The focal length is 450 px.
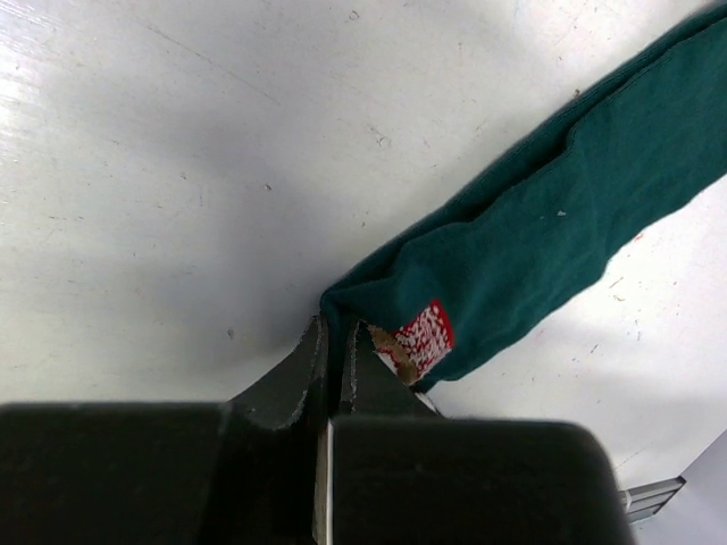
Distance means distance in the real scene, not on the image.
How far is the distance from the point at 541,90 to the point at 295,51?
3.34 inches

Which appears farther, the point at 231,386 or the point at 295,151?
the point at 231,386

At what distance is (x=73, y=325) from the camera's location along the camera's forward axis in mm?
121

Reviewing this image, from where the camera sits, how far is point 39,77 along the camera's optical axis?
3.53 inches

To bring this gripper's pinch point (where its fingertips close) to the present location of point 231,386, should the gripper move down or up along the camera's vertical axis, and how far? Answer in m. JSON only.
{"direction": "down", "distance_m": 0.022}

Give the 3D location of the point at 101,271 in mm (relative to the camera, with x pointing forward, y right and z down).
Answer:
(116, -69, -1)

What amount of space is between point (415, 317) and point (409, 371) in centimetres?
2.1

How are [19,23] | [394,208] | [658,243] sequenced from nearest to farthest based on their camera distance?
1. [19,23]
2. [394,208]
3. [658,243]

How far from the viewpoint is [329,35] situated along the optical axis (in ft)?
0.358

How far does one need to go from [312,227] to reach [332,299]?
2.6cm

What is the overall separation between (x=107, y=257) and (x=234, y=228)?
3.3 centimetres

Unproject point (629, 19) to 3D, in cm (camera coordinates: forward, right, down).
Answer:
(14.5, 8.9, -8.5)

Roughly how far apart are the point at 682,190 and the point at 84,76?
0.234 m

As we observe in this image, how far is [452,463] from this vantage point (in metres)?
0.032

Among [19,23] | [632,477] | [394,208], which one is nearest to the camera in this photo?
[19,23]

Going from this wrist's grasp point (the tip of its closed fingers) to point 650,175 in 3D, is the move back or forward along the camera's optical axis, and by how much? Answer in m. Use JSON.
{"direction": "forward", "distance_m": 0.037}

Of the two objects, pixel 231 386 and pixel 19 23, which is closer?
pixel 19 23

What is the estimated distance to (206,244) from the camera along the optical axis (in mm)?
125

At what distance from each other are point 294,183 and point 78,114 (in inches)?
2.10

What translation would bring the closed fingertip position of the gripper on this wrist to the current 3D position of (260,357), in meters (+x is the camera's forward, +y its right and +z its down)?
(0.008, -0.030, 0.011)

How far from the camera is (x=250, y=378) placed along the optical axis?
0.160 metres

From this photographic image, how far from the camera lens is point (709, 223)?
0.803 ft

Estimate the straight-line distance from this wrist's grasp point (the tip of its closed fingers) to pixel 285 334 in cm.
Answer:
2.2

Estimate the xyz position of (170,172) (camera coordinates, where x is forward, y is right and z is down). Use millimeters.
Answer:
(111, -48, -26)

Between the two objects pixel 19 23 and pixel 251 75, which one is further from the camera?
pixel 251 75

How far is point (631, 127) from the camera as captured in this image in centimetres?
16.6

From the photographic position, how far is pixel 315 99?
0.381 feet
